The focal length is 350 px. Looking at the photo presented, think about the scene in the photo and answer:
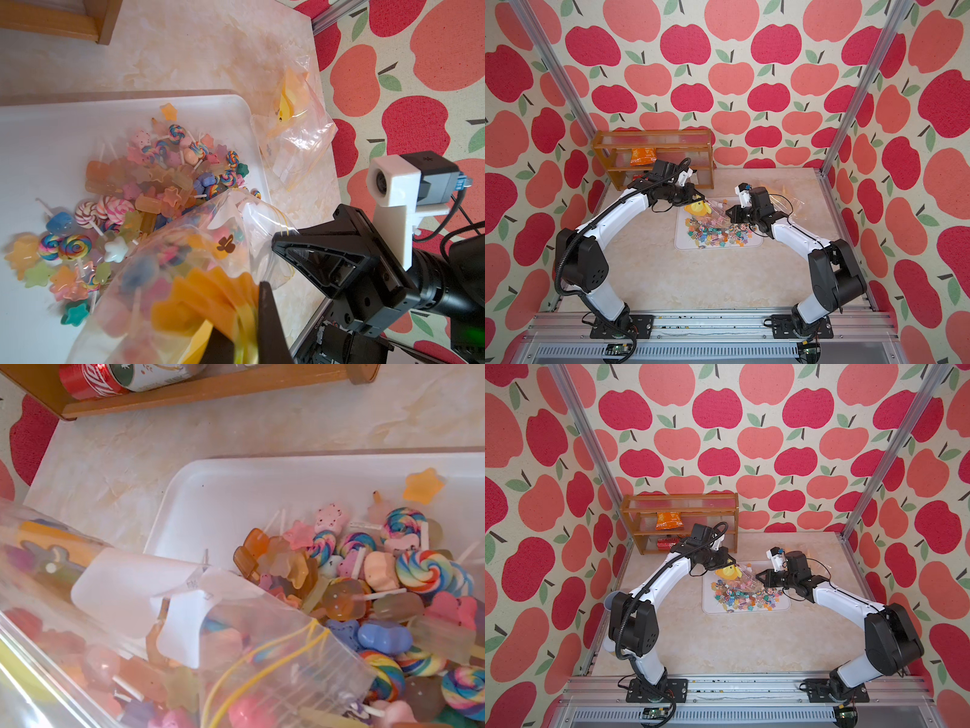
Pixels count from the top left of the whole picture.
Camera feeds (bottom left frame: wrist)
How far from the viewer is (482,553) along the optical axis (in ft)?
0.68

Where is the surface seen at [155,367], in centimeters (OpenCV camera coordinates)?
(-9.2, -17.0, 36.8)

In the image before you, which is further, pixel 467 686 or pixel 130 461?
pixel 130 461

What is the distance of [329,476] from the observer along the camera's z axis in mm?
275

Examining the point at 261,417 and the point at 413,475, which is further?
the point at 261,417

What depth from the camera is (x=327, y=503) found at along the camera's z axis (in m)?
0.27

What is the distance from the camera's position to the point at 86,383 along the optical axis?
1.453 ft

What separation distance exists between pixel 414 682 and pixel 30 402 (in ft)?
2.31

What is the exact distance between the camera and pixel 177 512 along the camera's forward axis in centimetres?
34.8

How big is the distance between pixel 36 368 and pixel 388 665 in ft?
1.90

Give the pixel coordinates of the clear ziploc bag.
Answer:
[79, 636]

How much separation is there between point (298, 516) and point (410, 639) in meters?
0.13

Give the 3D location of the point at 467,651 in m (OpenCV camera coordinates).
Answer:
(0.100, 0.045, 0.166)

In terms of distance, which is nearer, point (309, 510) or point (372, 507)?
point (372, 507)

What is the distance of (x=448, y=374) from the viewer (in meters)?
0.27

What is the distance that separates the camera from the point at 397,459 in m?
0.25

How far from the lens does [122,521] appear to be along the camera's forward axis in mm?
396

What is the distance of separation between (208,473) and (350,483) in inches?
5.53
